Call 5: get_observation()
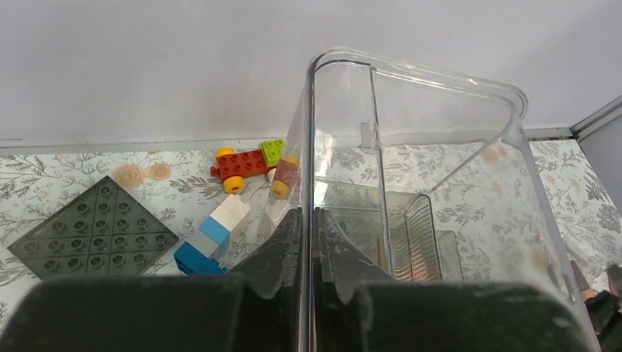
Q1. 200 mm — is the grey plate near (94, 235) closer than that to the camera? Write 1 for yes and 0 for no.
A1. 0

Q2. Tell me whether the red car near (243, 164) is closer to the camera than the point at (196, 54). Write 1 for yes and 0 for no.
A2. 0

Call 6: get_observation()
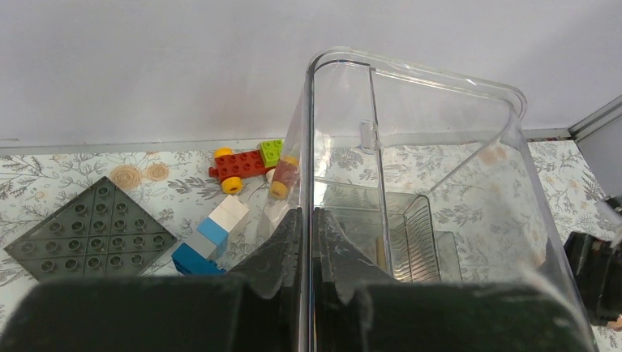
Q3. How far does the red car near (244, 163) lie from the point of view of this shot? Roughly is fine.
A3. 486 mm.

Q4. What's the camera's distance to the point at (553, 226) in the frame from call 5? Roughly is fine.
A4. 228 mm.

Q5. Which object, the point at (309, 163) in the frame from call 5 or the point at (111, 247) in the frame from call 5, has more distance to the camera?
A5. The point at (111, 247) in the frame from call 5.

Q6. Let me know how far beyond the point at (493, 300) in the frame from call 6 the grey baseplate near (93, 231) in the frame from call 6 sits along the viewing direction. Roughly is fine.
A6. 387 mm.

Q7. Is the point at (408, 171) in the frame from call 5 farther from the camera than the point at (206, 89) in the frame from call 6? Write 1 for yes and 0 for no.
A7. 0

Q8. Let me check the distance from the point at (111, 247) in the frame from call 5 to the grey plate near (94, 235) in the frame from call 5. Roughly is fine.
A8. 26 mm.

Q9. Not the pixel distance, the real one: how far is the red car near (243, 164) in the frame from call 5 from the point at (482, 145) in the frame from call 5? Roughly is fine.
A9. 320 mm.

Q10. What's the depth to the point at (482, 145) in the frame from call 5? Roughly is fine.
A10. 263 mm.

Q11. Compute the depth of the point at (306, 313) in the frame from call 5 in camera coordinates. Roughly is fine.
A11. 102 mm.

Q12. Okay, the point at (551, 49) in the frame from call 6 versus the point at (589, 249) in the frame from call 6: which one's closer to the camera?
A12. The point at (589, 249) in the frame from call 6.

